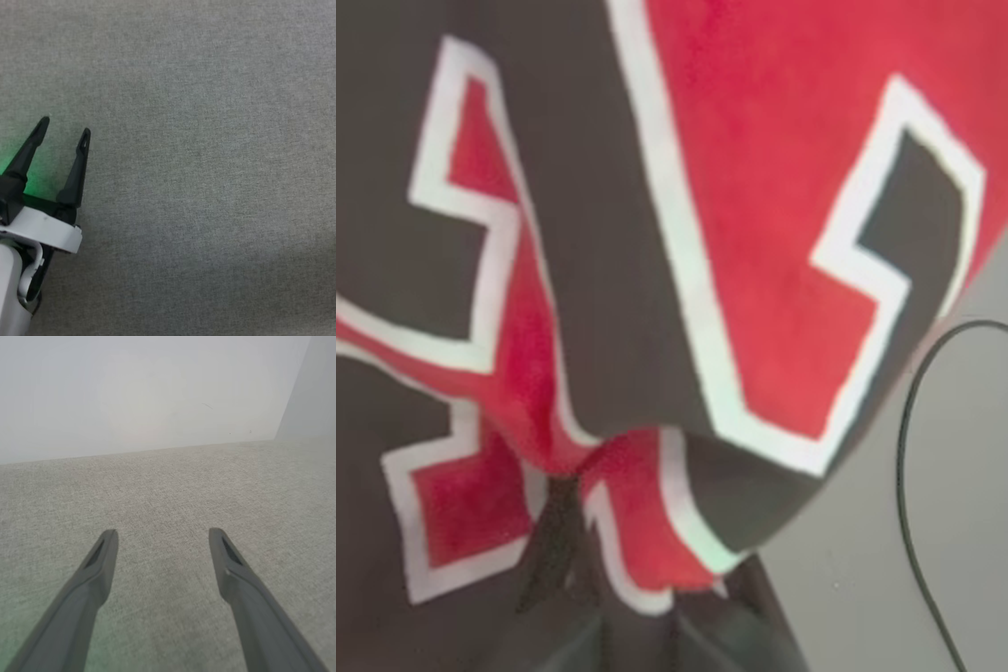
- camera depth of point x=868, y=553: 74 centimetres.
- point x=961, y=404 z distance from camera: 85 centimetres.
- spatial distance point x=900, y=590 to point x=873, y=509: 7 centimetres.
- Distance (point x=868, y=553, point x=877, y=575): 2 centimetres.
- depth of point x=900, y=590: 76 centimetres.
- range to point x=877, y=575: 74 centimetres.
- point x=873, y=509 distance from lens: 75 centimetres.
